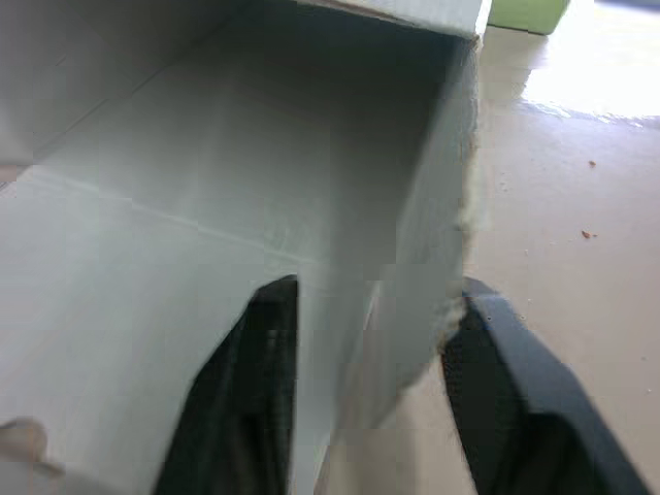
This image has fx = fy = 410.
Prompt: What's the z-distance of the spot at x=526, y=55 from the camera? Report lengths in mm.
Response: 272

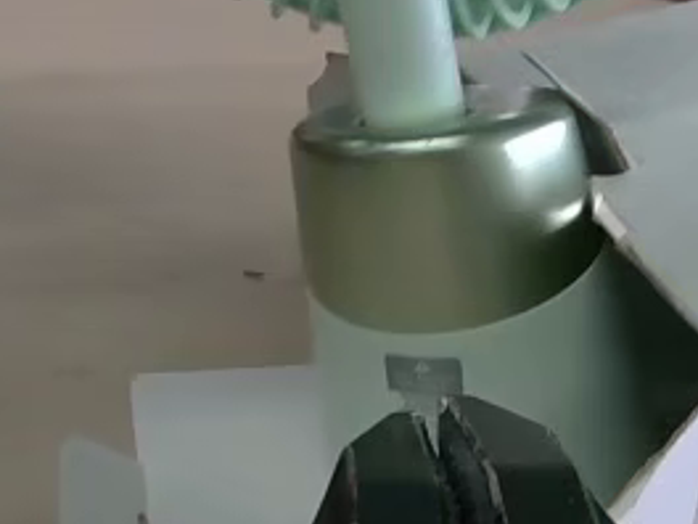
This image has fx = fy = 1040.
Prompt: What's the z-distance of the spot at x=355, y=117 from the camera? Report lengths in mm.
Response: 191

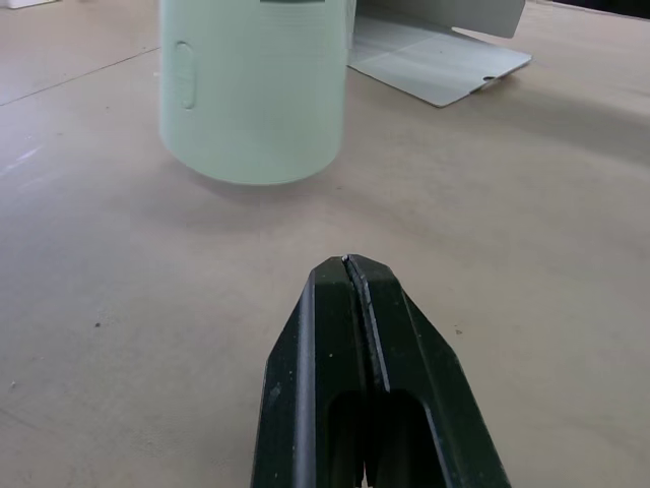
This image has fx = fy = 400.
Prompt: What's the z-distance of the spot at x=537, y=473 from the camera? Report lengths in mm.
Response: 100

